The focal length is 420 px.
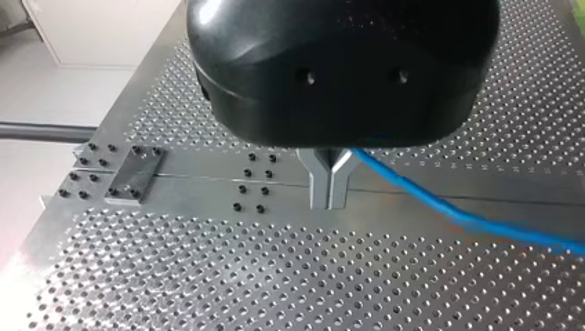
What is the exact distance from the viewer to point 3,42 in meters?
2.185

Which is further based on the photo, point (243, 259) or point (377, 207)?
point (377, 207)

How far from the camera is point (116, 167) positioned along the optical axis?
1.954 feet

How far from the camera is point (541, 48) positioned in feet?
2.428

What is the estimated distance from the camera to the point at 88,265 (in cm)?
49.1

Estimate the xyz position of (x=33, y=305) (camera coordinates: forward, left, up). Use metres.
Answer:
(0.461, 0.290, -0.140)

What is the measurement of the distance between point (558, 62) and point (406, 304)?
53.5cm

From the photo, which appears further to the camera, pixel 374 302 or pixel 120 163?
pixel 120 163

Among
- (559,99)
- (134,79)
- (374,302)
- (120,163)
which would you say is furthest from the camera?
(134,79)

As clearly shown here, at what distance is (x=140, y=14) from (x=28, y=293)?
1.532 m

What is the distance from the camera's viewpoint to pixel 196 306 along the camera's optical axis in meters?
0.450

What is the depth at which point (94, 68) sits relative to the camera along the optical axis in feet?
6.432

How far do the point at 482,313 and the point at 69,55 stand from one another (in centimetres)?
207.2

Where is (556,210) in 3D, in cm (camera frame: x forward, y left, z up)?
(51.2, -31.6, -3.9)

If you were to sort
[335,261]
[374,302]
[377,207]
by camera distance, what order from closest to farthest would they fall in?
[374,302] → [335,261] → [377,207]

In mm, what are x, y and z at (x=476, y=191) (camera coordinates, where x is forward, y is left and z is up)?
(538, -229, -16)

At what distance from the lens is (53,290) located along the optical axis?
18.66 inches

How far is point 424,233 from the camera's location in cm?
49.8

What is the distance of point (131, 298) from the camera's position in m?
0.460

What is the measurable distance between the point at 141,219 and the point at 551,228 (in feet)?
1.632

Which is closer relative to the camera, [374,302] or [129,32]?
[374,302]

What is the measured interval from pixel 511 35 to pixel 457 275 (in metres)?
0.533

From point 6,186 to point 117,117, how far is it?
1.172 m
